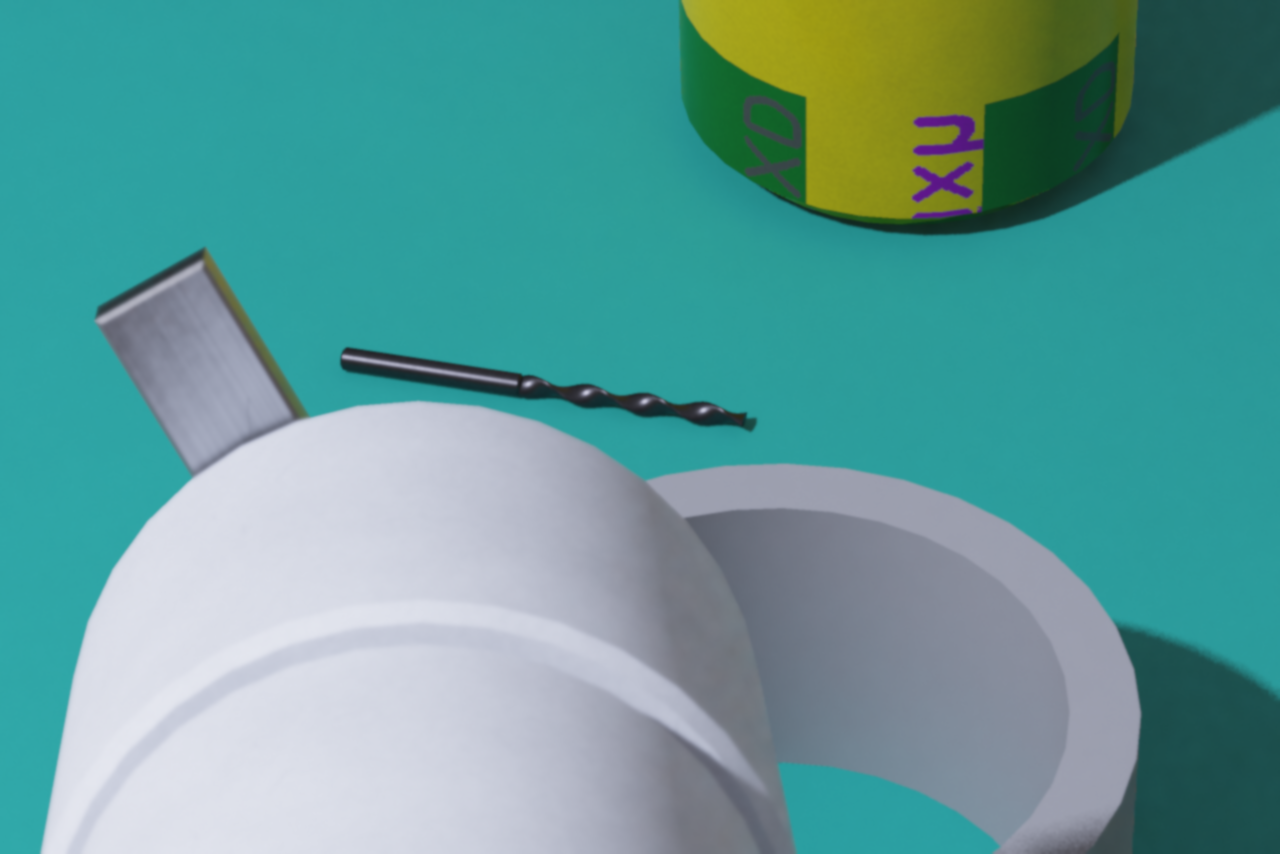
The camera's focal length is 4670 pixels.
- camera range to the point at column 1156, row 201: 29.6 inches.
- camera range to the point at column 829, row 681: 25.4 inches.
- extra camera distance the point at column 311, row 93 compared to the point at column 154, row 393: 12.8 inches.
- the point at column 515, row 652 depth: 15.8 inches.
